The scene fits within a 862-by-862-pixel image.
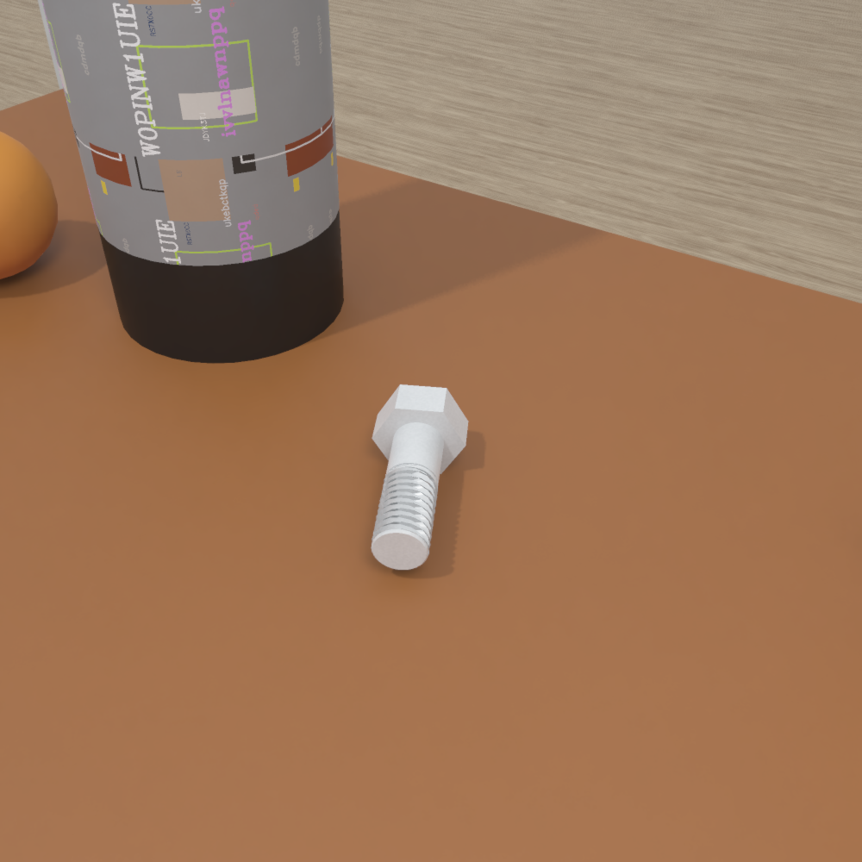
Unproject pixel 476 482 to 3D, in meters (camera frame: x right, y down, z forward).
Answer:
(0.014, 0.016, 0.275)

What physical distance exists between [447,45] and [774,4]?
1428 mm

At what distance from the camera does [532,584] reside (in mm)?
243

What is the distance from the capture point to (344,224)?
1.329 ft

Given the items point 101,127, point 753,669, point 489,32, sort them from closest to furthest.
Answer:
point 753,669 < point 101,127 < point 489,32

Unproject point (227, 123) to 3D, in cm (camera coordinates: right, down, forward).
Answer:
(-6.2, -9.3, 26.7)

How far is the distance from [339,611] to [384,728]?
0.121 feet

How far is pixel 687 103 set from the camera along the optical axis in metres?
2.622

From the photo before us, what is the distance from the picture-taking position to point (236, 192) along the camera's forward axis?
0.921ft

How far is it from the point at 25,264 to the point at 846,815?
33.4 cm

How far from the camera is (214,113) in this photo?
26.4cm

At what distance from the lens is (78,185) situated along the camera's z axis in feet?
1.415

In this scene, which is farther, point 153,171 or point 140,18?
point 153,171

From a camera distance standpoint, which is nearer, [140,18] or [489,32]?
[140,18]

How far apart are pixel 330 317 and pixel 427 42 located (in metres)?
2.980

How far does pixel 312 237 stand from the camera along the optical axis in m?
0.310

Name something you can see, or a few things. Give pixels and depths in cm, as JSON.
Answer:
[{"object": "bolt", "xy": [414, 470], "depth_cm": 25.0}]

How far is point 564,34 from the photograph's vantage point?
3.123 metres
